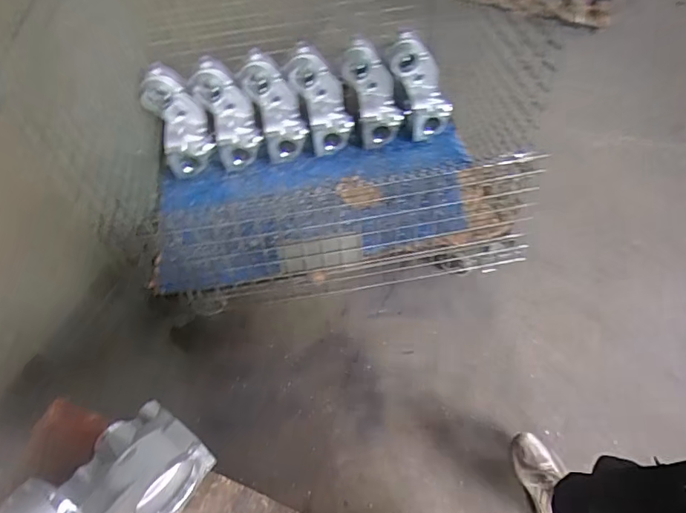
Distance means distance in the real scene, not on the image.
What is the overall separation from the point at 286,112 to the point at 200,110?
0.33m

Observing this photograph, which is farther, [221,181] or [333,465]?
[221,181]

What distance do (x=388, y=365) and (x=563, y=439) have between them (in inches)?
21.45

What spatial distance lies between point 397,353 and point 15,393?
1.27 meters

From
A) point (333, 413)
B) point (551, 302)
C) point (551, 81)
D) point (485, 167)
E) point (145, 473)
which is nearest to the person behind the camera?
point (145, 473)

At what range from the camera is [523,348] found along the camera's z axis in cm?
150.7

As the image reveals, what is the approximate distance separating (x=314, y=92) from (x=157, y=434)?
1.39 meters

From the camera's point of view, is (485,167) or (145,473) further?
(485,167)

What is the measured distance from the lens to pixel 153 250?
4.376 feet

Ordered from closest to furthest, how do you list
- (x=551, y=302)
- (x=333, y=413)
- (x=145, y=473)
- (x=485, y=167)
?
(x=145, y=473)
(x=485, y=167)
(x=333, y=413)
(x=551, y=302)

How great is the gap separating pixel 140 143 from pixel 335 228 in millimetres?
924

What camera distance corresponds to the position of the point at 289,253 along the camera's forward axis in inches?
53.22

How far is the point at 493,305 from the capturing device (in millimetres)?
1528

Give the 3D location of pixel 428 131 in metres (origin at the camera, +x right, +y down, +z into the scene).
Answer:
(0.313, -0.460, 1.767)

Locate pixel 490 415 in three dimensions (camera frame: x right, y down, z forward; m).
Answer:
(0.441, 0.477, 1.438)

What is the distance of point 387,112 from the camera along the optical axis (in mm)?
1760

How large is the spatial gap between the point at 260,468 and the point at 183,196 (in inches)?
39.22

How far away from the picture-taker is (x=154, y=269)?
1.39m

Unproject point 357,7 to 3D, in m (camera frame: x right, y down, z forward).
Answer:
(0.056, -0.966, 1.862)

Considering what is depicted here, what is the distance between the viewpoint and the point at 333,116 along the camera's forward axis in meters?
1.79

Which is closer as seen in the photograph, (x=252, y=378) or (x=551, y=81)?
(x=551, y=81)

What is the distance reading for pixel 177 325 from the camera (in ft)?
5.49

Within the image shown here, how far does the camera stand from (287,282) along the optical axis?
56.34 inches
